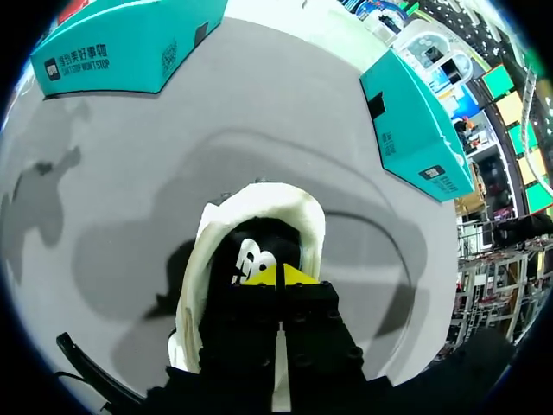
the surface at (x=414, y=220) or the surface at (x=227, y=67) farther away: The surface at (x=414, y=220).
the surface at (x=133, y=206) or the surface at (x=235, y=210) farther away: The surface at (x=133, y=206).
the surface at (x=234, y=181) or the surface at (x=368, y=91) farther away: The surface at (x=368, y=91).
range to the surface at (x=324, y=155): 26 cm.
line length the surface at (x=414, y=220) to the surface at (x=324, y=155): 27 cm.
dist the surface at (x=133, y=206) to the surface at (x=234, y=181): 12 cm.
